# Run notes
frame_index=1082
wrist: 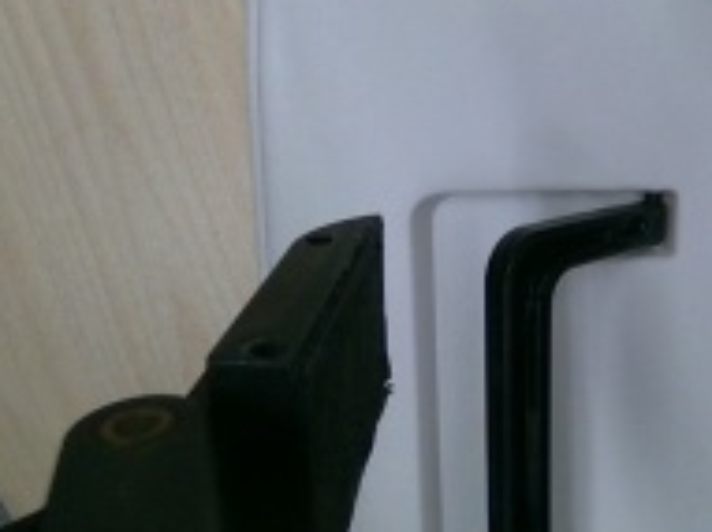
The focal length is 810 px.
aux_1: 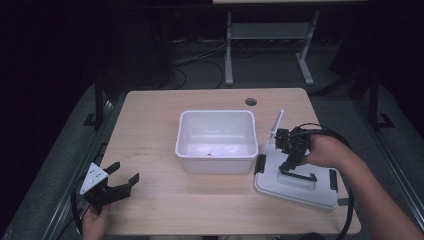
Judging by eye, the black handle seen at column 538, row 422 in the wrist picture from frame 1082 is 16 cm from the camera.
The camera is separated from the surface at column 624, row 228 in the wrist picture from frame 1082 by 17 cm.
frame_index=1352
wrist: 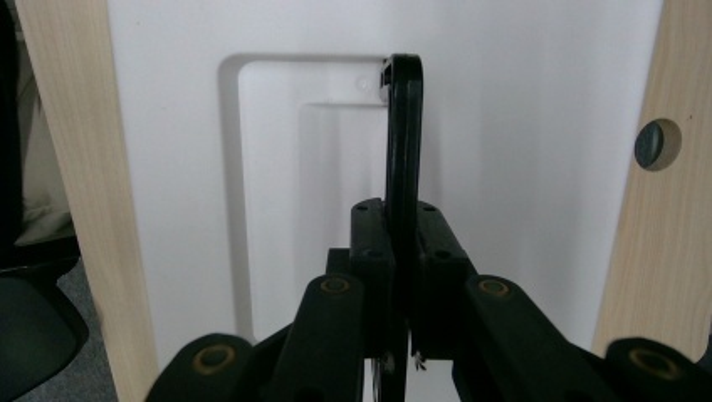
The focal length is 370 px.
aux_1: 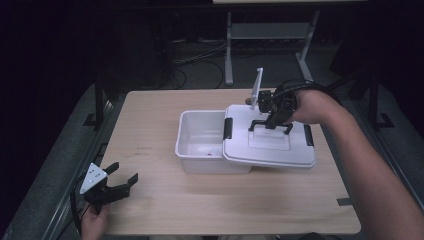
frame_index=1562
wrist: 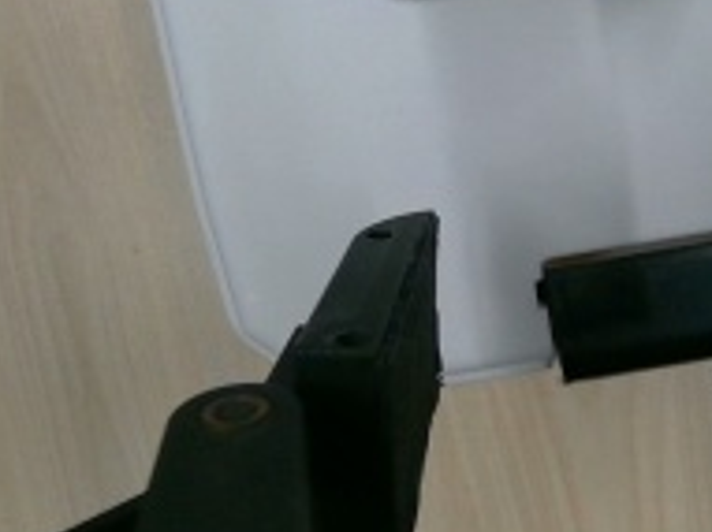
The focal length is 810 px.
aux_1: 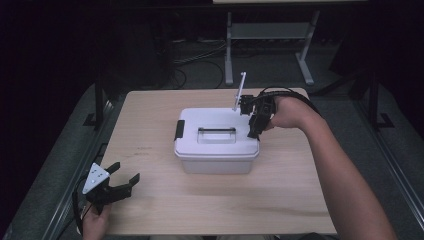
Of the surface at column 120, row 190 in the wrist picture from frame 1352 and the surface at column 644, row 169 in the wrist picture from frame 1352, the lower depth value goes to the surface at column 120, row 190 in the wrist picture from frame 1352.
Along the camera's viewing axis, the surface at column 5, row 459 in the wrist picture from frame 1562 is 31 cm out.
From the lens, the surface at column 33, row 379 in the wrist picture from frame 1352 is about 27 cm away.
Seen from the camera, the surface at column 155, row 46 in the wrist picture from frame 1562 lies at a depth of 28 cm.
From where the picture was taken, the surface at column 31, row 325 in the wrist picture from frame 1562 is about 30 cm away.
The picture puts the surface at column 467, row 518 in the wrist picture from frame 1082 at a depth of 20 cm.
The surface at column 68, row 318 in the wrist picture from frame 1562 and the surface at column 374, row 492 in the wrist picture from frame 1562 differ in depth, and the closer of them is the surface at column 374, row 492 in the wrist picture from frame 1562.
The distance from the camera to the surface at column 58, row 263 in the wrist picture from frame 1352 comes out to 45 cm.
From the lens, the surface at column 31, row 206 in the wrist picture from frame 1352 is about 37 cm away.
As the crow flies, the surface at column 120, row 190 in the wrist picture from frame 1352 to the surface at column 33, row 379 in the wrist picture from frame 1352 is 16 cm.
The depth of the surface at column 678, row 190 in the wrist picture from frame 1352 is 35 cm.
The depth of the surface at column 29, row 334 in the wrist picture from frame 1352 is 27 cm.
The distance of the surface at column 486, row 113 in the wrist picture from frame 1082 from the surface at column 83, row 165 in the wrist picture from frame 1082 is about 11 cm.
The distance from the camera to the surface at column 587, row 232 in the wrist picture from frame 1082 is 16 cm.
